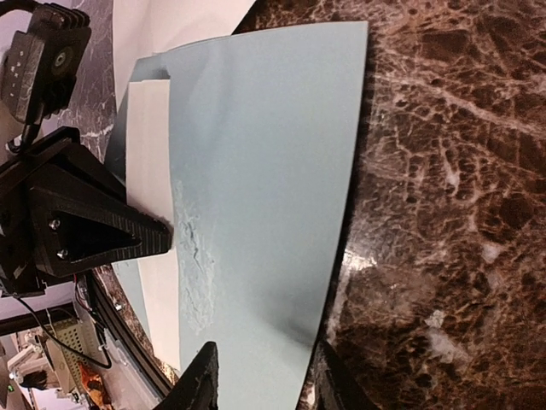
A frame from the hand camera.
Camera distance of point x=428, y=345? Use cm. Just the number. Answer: 6.9
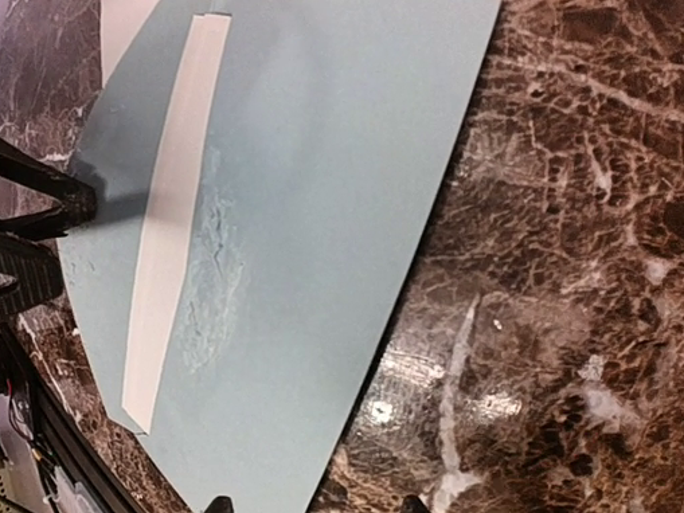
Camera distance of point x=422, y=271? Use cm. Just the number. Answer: 11.0
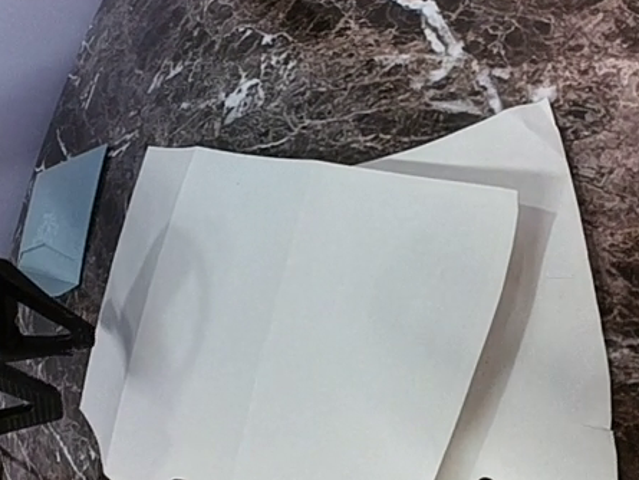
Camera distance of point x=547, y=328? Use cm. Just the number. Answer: 12.3
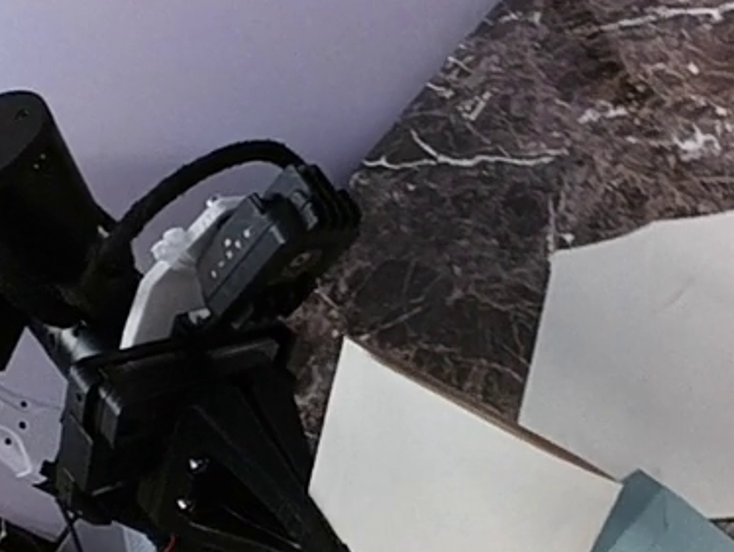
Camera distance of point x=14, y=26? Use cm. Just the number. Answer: 59.9
